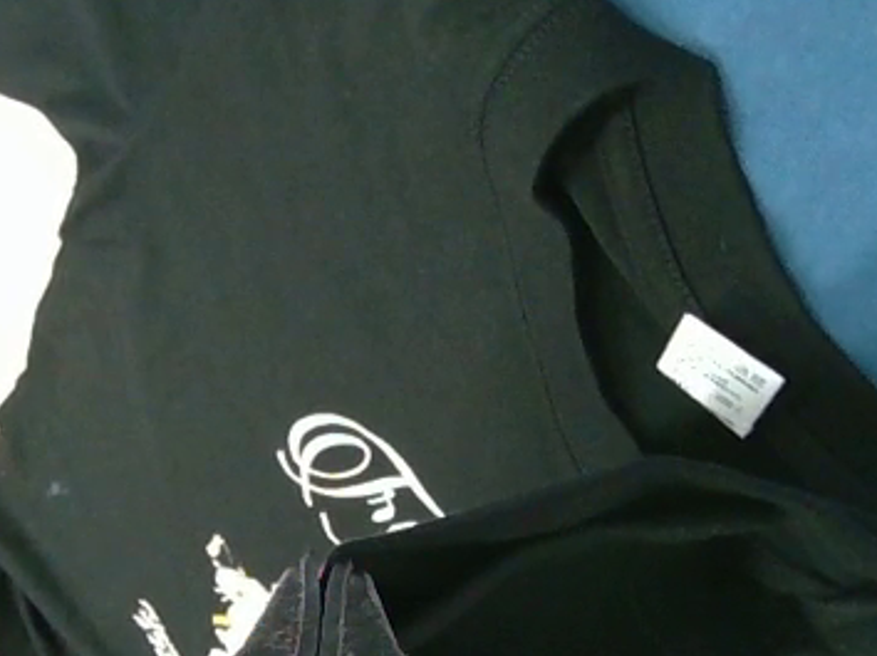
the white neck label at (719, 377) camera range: 21.8 cm
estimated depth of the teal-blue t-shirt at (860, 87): 18.6 cm
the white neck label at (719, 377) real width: 2.6 cm
